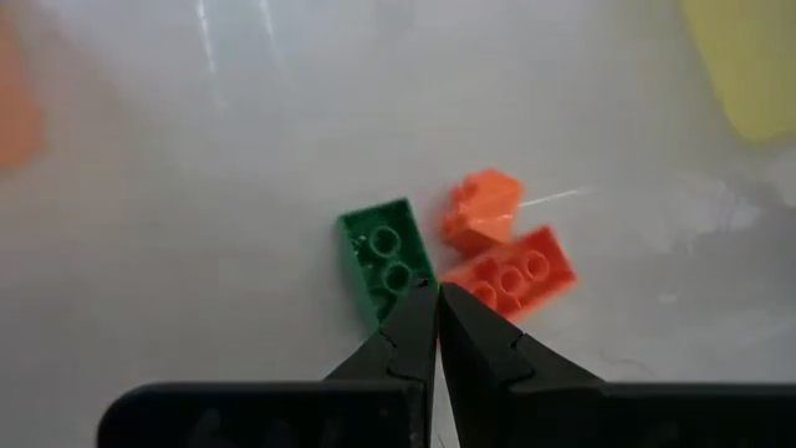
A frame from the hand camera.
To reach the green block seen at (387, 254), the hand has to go left.
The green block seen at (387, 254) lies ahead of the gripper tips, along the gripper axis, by 2.5 in.
